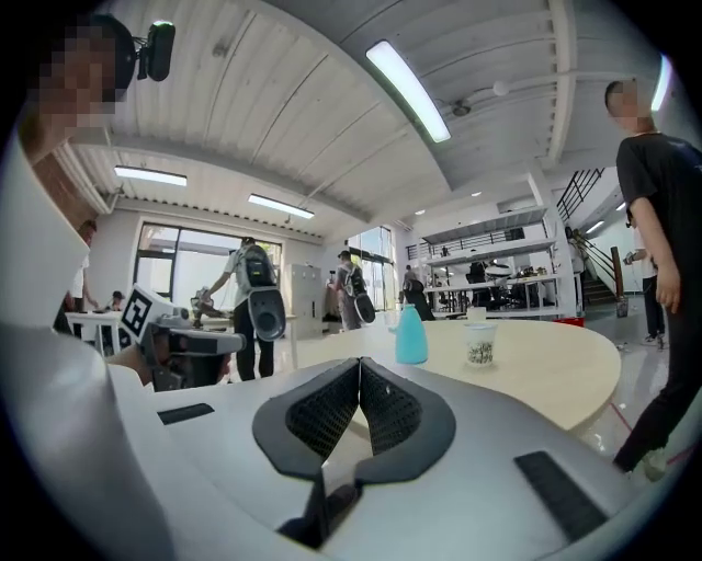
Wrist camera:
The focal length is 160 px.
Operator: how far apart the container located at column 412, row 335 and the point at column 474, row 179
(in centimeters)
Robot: Around 327.4 centimeters.
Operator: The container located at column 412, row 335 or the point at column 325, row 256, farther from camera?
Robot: The point at column 325, row 256 is farther.
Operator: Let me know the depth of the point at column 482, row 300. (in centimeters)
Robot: It's roughly 239.8 centimeters from the lens.
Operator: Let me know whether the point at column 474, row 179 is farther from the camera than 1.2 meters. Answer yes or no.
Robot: yes
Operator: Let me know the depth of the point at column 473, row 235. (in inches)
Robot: Depth: 93.0 inches.
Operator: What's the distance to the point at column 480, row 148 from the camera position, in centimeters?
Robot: About 166.4 centimeters.
